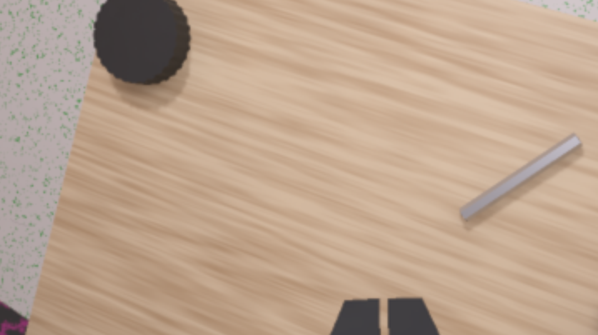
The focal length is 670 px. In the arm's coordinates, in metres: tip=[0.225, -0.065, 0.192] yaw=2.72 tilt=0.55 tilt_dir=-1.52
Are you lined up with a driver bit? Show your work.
Driver bit: pixel (520, 177)
Where the gripper would land: (519, 179)
Offset right in the image: about 0.001 m
Offset up in the image: about 0.000 m
Image right, in the arm's axes = (cos(yaw), sin(yaw)) = (cos(2.72), sin(2.72)) = (-0.912, 0.409)
Image up, in the arm's axes = (-sin(yaw), cos(yaw)) = (-0.409, -0.912)
Move = offset right * image right + offset up * image up = 0.001 * (-0.912, 0.409) + 0.000 * (-0.409, -0.912) = (-0.001, 0.000) m
Goal = tip + move = (0.225, -0.065) + (-0.001, 0.000) = (0.224, -0.065) m
Length of the move = sqrt((-0.001)^2 + 0.000^2) = 0.001 m
Lined up (within 0.02 m)? 0.001 < 0.02, so yes
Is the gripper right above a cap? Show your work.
Cap: pixel (141, 35)
Where the gripper would land: (519, 179)
Offset right in the image: about -0.221 m
Offset up in the image: about 0.089 m
Image right, in the arm's axes = (cos(yaw), sin(yaw)) = (cos(2.72), sin(2.72)) = (-0.912, 0.409)
Image up, in the arm's axes = (-sin(yaw), cos(yaw)) = (-0.409, -0.912)
Move = offset right * image right + offset up * image up = -0.221 * (-0.912, 0.409) + 0.089 * (-0.409, -0.912) = (0.165, -0.172) m
Goal = tip + move = (0.225, -0.065) + (0.165, -0.172) = (0.390, -0.237) m
Length of the move = sqrt(0.165^2 + (-0.172)^2) = 0.238 m
Lined up (within 0.02 m)? 0.238 >= 0.02, so no
